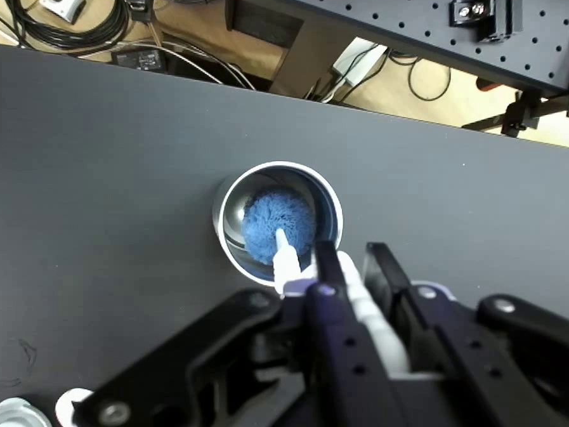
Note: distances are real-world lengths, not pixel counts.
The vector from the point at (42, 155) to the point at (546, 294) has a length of 626 millimetres.
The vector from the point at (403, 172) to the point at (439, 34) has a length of 154 millimetres.
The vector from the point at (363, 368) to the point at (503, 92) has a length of 1479 millimetres.
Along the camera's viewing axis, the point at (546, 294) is 599 millimetres out.
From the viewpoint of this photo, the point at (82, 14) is 1198 millimetres away.
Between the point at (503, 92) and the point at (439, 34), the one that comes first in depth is the point at (439, 34).
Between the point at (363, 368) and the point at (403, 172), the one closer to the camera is the point at (363, 368).
